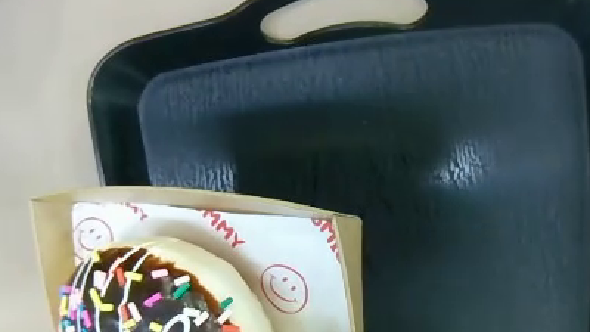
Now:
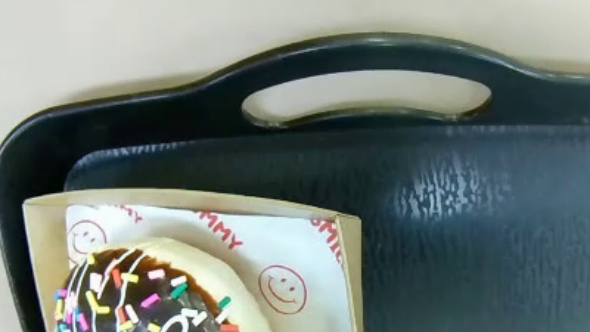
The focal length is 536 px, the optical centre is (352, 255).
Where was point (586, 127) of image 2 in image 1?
[512, 27]
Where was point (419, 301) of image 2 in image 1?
[400, 166]
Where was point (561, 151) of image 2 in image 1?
[495, 45]
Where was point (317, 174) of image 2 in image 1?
[318, 75]
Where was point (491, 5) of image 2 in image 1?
out of view
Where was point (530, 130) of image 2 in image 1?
[468, 32]
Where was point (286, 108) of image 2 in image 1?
[293, 30]
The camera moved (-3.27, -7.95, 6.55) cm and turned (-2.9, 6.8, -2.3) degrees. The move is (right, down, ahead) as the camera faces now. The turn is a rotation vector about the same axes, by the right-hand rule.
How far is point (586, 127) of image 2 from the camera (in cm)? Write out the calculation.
Same point in image 1: (512, 27)
Lens distortion: too large to triangulate
Depth by eye ~ 19.0 cm
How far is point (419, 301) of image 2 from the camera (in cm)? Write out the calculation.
Same point in image 1: (400, 166)
Lens distortion: small
Without the rotation = (400, 166) rotated by (2.9, -6.8, 2.3) degrees = (341, 139)
Shift in y = 139 - 301 = -162 px
Pixels from centre = 139 - 255 = -116 px
Depth = (focal length * move down - pixels from centre * move ahead) / shift = (536 * (-7.95) - (-116) * 6.55) / (-162) = (-4261.2 - (-759.8)) / (-162) = -3501.4 / (-162) = 21.6 cm
